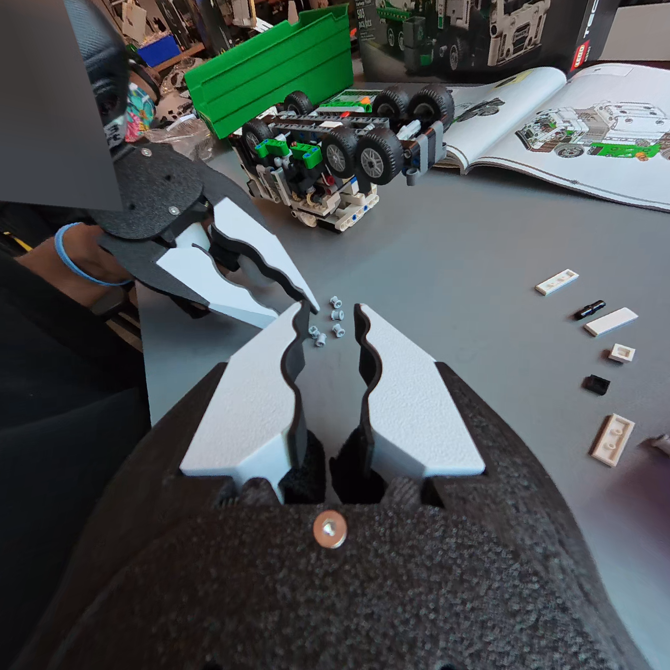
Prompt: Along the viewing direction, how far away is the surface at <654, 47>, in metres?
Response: Roughly 0.310 metres.

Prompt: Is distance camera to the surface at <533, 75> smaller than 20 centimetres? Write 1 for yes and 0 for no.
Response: 0

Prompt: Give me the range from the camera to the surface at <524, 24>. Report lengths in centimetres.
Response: I'd say 31.5 centimetres.

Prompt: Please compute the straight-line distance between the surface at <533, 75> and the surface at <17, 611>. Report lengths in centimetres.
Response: Estimated: 58.7 centimetres.

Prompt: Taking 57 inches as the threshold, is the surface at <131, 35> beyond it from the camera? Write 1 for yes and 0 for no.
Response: 1

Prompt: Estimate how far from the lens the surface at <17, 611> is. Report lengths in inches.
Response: Its depth is about 5.4 inches.

